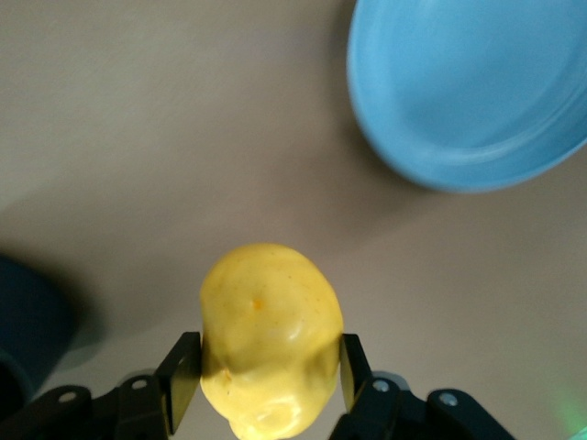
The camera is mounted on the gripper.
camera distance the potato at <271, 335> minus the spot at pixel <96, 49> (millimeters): -110
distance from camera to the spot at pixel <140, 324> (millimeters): 368
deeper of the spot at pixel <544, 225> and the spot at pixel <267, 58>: spot at pixel <544, 225>
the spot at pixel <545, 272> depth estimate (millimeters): 339
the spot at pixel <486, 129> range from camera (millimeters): 269
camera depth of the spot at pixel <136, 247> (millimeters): 324
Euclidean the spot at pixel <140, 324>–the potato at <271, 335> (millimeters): 284
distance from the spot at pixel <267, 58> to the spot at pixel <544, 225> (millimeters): 278
